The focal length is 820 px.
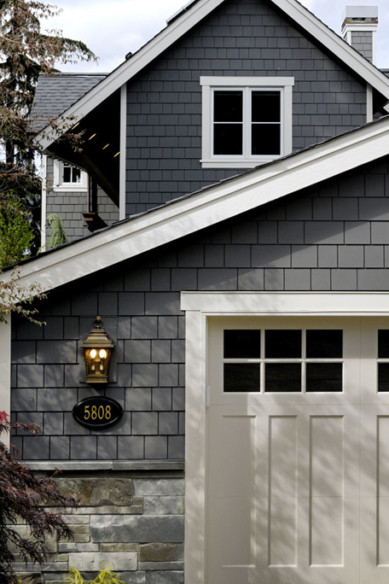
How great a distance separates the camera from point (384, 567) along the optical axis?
20.8 ft

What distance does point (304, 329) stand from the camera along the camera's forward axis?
6.40m

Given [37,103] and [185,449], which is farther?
[37,103]

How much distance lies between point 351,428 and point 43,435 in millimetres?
2371

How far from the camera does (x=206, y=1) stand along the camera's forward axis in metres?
10.0

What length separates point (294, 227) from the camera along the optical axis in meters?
6.23

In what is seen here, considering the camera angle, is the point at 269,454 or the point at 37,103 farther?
the point at 37,103

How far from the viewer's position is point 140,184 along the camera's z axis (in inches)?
401

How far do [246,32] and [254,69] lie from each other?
0.48 metres

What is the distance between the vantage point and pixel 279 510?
20.8 ft

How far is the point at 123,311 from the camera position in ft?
20.5

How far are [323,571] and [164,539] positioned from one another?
1279 millimetres

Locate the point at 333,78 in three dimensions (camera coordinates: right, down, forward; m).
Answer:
(1.75, -2.69, 10.25)

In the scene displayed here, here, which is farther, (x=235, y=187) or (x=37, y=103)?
(x=37, y=103)

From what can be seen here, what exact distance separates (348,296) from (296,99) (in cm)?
473

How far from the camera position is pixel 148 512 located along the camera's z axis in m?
6.17

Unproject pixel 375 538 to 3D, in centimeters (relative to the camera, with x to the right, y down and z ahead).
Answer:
(141, 191, 633)

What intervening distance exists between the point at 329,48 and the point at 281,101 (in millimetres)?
867

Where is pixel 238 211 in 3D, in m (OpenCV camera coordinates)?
(0.33, -0.60, 6.06)

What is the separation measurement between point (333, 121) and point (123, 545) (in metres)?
6.19

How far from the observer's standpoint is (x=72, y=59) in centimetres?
739
